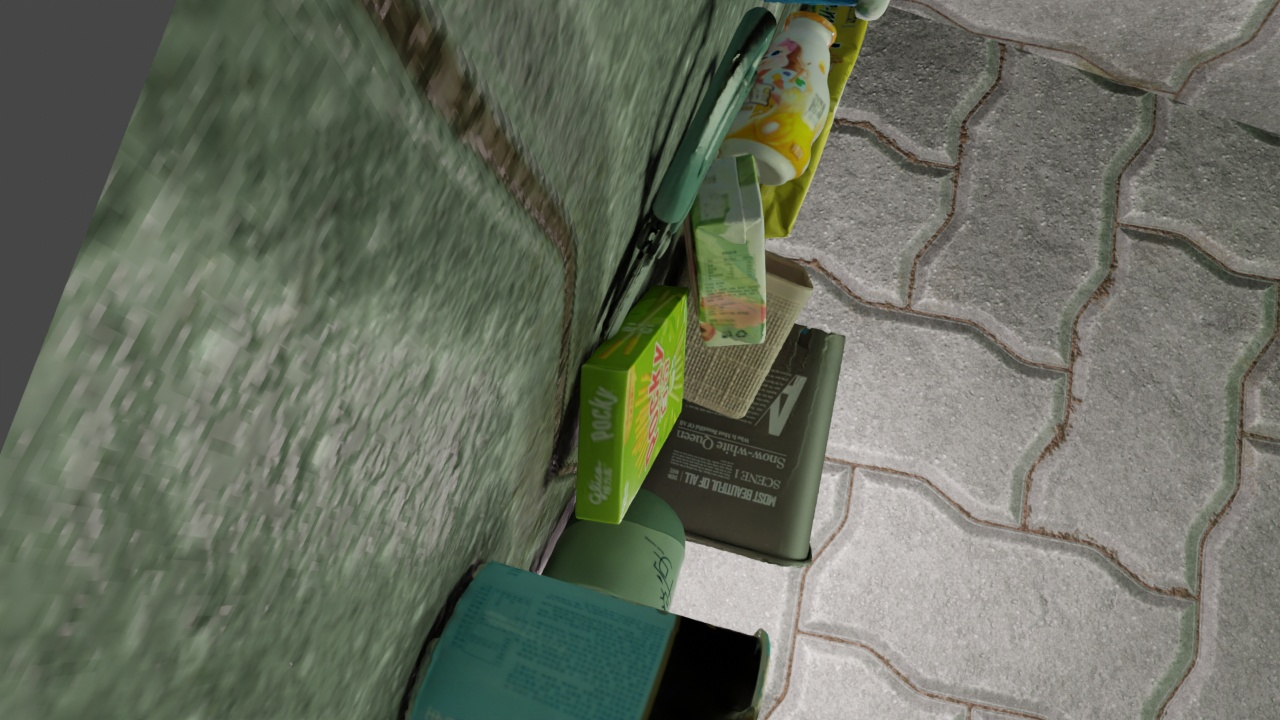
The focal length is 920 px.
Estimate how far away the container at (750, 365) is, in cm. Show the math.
Endpoints: (773, 253), (692, 402)
Real span ≈ 12.6 cm
Apparent span = √((773 − 692)² + (402 − 253)²) = 170 px
Depth = focal length × real span / apparent span = 920 × 12.6 / 170 = 68.2 cm
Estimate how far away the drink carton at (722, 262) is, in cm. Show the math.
Endpoints: (721, 157), (731, 345)
Real span ≈ 11.4 cm
Apparent span = √((731 − 721)² + (345 − 157)²) = 188 px
Depth = focal length × real span / apparent span = 920 × 11.4 / 188 = 55.8 cm
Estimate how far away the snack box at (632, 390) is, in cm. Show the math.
Endpoints: (635, 305), (621, 522)
Real span ≈ 12.1 cm
Apparent span = √((635 − 621)² + (522 − 305)²) = 217 px
Depth = focal length × real span / apparent span = 920 × 12.1 / 217 = 51.3 cm
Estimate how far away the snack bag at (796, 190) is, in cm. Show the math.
Endpoints: (834, 7), (784, 237)
Real span ≈ 22.7 cm
Apparent span = √((834 − 784)² + (237 − 7)²) = 235 px
Depth = focal length × real span / apparent span = 920 × 22.7 / 235 = 88.9 cm
